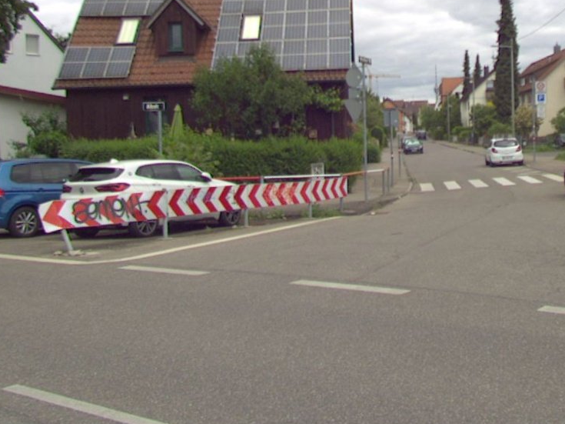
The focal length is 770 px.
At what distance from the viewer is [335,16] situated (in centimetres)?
2768

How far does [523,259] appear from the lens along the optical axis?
9.98 metres

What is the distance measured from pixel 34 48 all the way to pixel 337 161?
37.0 meters

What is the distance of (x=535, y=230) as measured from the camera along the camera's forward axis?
13037 millimetres

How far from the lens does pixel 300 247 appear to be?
12237 mm

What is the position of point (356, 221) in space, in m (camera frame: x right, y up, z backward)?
(1.68, -0.20, -17.33)

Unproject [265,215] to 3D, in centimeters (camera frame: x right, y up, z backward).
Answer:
(-38, -8, -1952)

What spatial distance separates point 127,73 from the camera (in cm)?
2697

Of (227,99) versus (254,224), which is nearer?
(254,224)

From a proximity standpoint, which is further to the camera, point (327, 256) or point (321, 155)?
point (321, 155)

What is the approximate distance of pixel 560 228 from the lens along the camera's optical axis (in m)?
13.1

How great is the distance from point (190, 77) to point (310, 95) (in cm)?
425

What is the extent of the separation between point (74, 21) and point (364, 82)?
12.3 m

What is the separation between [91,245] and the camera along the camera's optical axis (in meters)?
14.7

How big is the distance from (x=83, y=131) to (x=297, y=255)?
1760 cm

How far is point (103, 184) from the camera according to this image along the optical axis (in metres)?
15.0

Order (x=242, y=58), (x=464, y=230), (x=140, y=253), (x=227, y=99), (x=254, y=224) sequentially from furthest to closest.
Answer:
(x=242, y=58)
(x=227, y=99)
(x=254, y=224)
(x=464, y=230)
(x=140, y=253)

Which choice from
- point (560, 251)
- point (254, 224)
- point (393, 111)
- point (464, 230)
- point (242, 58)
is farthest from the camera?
point (393, 111)

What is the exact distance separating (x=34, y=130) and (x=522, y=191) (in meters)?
19.2

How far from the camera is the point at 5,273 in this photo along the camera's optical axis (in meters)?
11.1

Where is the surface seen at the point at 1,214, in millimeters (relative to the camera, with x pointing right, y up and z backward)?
(-5532, -14, -15991)

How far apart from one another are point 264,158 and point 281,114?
228 cm

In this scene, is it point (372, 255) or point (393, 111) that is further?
point (393, 111)
